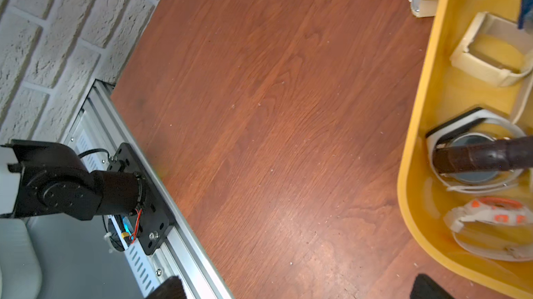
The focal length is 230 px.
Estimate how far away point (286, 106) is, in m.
0.288
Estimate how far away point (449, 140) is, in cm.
18.9
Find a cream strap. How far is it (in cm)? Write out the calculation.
Pixel: (482, 67)
Opposite edges: (468, 27), (531, 88)
Size in pixels = √((531 - 468)² + (88 - 27)²) = 88 px
Real size ≈ 6.3 cm
Distance from the camera = focal length · real size / size in pixels = 230 · 6.3 / 88 = 16.5 cm
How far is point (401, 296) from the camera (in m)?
0.207
